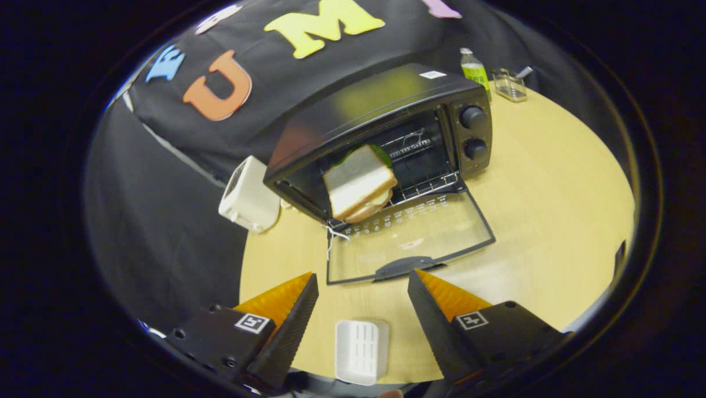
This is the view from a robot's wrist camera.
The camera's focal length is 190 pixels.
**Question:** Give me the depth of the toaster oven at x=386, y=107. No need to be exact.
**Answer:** about 19 centimetres

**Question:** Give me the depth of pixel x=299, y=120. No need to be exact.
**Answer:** about 32 centimetres

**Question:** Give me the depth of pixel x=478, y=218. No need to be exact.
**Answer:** about 23 centimetres

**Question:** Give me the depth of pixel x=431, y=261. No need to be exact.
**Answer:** about 22 centimetres

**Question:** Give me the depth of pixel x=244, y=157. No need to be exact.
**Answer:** about 70 centimetres

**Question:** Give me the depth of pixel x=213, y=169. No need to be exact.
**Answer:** about 71 centimetres

